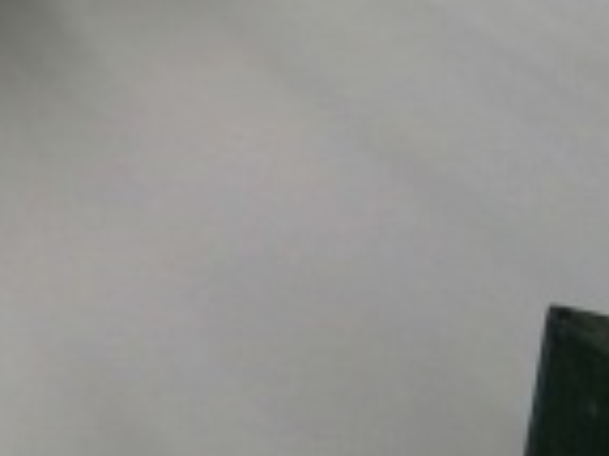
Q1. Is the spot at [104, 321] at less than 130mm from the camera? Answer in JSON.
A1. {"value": false}

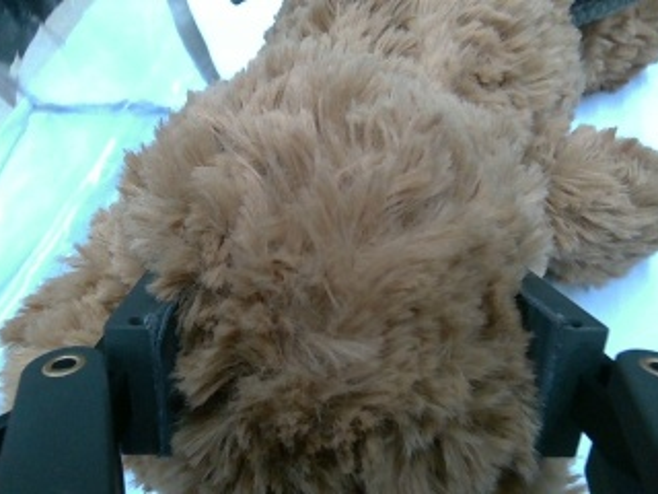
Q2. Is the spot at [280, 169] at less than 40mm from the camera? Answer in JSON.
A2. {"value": false}

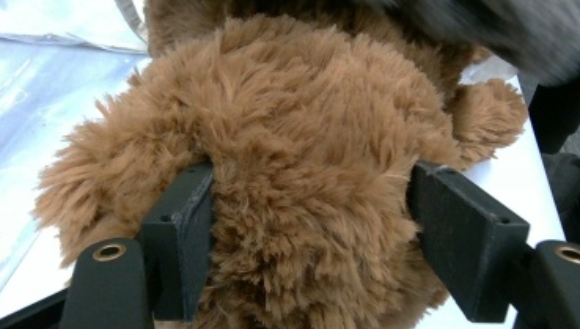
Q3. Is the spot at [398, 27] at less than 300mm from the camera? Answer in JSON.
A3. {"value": true}

